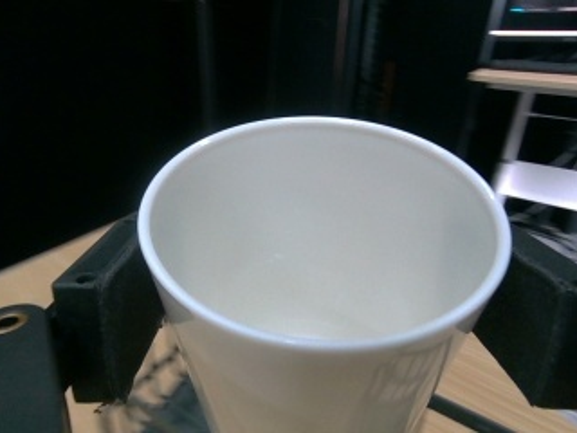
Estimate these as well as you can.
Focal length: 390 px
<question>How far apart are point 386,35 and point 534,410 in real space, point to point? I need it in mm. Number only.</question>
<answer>1857</answer>
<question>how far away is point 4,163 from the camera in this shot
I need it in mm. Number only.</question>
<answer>971</answer>
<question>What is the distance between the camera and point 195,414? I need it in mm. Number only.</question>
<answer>266</answer>
